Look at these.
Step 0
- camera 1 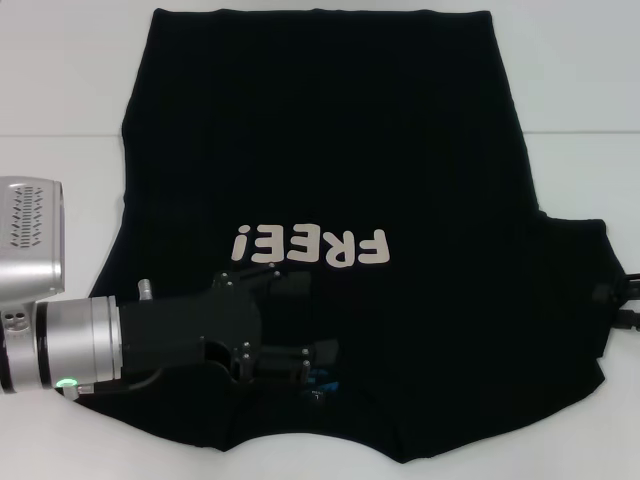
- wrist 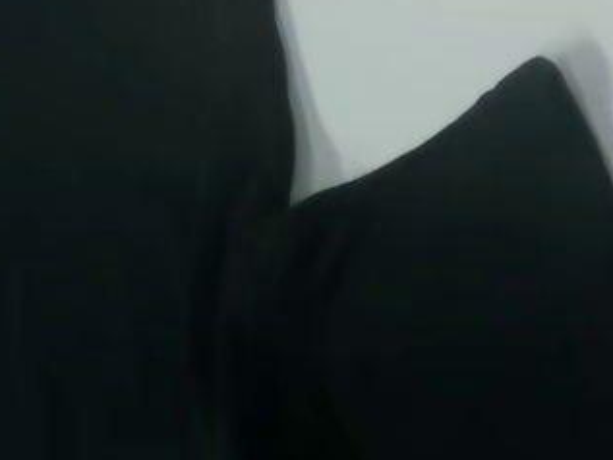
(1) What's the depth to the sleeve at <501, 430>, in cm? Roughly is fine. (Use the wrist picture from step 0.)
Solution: 23
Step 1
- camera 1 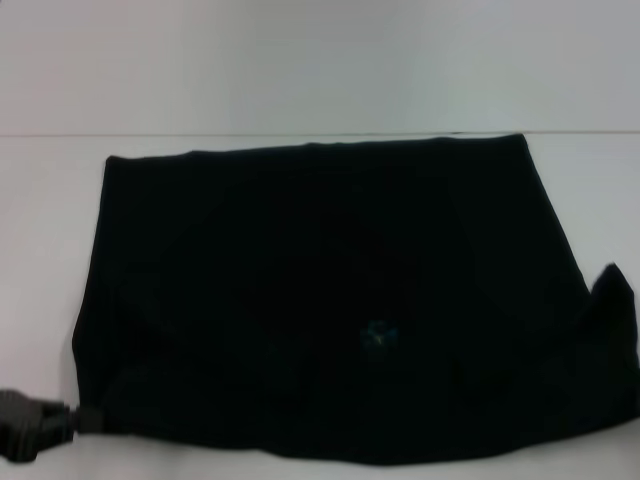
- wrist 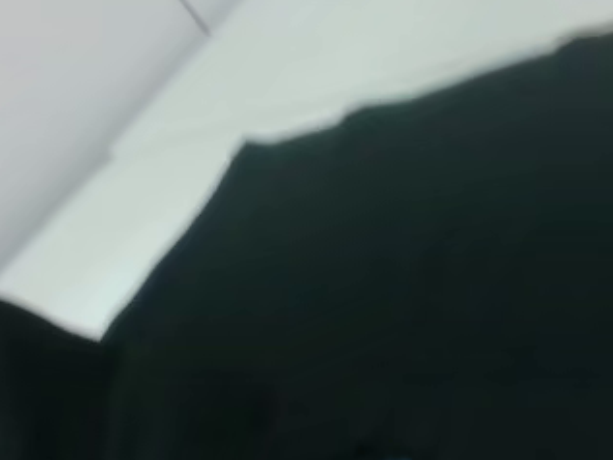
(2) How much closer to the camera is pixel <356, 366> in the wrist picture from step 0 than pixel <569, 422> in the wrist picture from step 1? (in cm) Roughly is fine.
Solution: 13
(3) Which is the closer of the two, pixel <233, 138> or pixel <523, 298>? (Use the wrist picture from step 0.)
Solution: pixel <523, 298>
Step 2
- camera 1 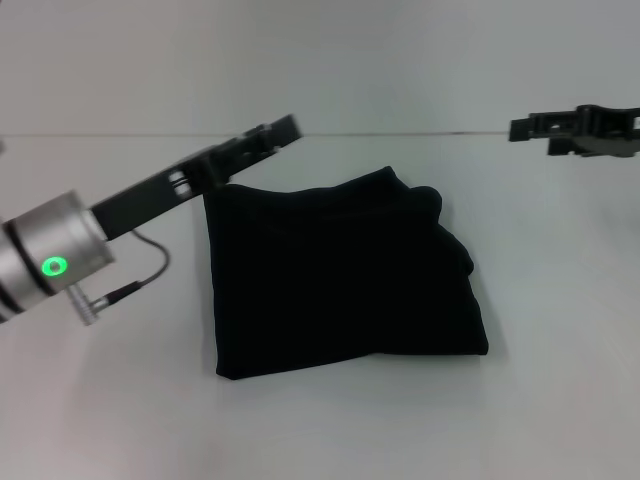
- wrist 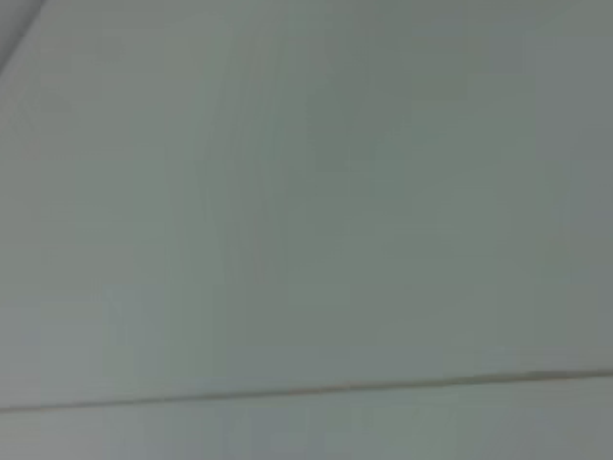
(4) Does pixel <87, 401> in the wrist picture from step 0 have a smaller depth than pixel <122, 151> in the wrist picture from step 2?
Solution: Yes
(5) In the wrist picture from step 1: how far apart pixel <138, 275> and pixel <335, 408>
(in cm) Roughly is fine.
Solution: 30
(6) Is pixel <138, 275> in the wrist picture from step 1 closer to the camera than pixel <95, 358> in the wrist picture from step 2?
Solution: No
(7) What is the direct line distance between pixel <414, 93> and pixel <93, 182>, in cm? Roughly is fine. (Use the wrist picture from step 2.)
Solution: 25
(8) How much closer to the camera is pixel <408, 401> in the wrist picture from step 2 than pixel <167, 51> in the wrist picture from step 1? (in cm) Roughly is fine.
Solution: 62
